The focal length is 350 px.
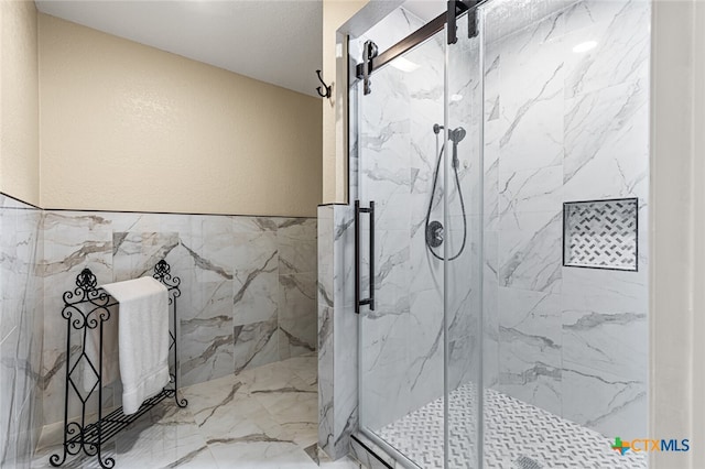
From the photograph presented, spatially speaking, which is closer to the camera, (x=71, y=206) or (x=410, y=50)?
(x=410, y=50)

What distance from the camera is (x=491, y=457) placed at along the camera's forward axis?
1358mm

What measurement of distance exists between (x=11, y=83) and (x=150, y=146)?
88 centimetres

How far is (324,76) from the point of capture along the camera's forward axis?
181 cm

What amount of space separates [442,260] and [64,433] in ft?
6.82

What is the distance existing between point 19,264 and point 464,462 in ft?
6.21

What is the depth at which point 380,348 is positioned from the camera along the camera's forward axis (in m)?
1.77

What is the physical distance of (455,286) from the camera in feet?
4.08

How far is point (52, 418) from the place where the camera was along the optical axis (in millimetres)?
1947

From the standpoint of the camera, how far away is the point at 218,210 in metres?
2.60

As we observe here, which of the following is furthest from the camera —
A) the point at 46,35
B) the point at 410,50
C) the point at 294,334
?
the point at 294,334

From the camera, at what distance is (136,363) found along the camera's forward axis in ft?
6.04

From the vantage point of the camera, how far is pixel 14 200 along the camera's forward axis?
136 centimetres

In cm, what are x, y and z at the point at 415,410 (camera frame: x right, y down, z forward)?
(30, 84, 168)

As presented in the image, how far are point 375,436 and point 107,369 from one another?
1.50 meters

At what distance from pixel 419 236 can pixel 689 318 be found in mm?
1343

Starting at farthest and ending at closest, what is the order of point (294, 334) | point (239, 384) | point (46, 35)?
1. point (294, 334)
2. point (239, 384)
3. point (46, 35)

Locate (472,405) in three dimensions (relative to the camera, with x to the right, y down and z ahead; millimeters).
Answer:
(417, 598, 1220)

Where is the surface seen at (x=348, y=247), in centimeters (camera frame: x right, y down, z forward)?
(-2, 6, 177)

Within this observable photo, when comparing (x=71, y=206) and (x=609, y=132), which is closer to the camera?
(x=609, y=132)

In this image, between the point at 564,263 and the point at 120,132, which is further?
the point at 120,132

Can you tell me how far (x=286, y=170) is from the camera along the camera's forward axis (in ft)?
9.74

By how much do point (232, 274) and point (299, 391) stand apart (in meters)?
0.99
